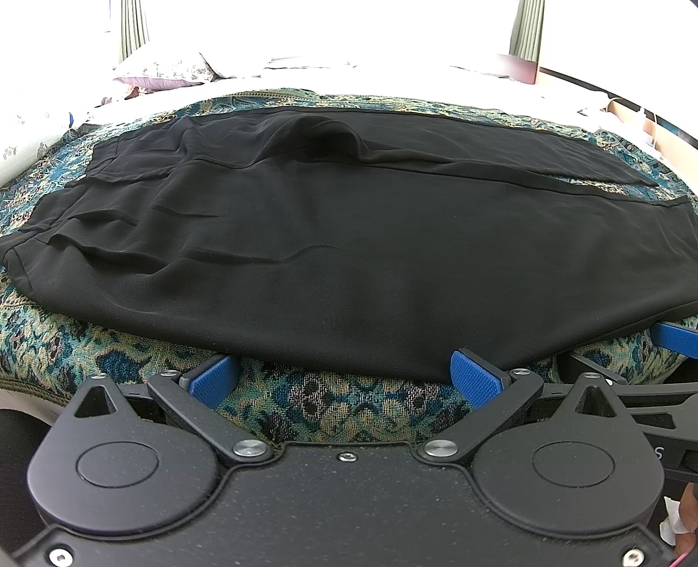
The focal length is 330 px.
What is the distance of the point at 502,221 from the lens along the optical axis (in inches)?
9.73

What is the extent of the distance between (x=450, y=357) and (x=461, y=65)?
1911 millimetres

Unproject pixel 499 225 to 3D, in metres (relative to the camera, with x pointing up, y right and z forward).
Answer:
(0.040, 0.123, 0.243)

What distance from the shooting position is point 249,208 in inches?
9.62

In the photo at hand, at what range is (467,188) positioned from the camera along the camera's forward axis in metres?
0.286

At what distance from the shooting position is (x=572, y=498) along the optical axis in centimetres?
3.7

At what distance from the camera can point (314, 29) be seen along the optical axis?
135.2cm

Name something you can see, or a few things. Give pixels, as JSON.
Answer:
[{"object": "patterned bedspread", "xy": [57, 349]}]

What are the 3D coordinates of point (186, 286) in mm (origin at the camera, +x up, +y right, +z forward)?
(-6, -96, 176)

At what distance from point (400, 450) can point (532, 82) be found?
6.808 ft

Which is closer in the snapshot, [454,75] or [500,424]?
[500,424]

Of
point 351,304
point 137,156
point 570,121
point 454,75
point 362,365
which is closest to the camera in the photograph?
point 362,365

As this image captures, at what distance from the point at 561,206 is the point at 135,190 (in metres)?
0.431

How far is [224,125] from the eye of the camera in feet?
1.265

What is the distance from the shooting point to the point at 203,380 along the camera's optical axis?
0.102 m

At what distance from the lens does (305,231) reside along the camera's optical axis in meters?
0.221

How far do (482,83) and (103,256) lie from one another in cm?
133.0

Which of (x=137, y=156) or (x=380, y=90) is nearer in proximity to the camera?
(x=137, y=156)
